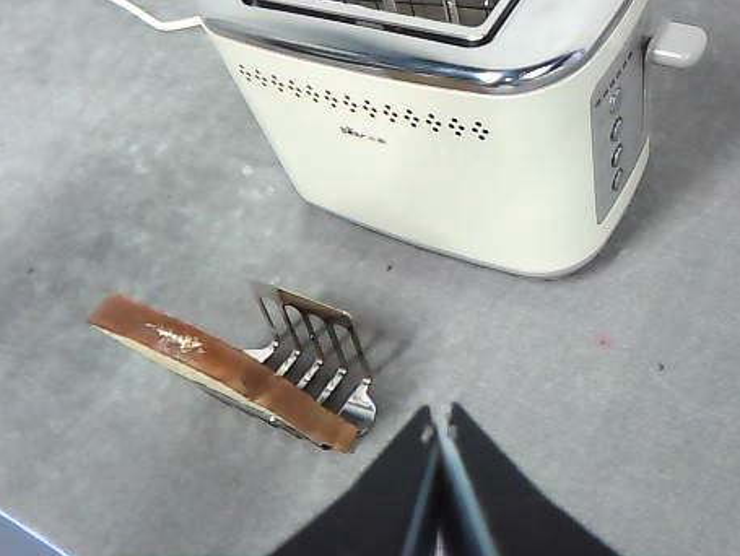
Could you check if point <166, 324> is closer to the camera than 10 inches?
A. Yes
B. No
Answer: B
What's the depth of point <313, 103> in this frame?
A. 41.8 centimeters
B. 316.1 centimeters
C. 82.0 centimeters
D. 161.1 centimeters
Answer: A
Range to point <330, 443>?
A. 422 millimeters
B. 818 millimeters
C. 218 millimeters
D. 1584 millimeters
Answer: A
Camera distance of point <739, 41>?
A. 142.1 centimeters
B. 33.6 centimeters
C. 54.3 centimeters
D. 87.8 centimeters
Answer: C
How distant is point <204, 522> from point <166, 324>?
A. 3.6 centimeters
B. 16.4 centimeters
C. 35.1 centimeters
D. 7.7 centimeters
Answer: B
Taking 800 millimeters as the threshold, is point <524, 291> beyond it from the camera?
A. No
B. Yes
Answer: A
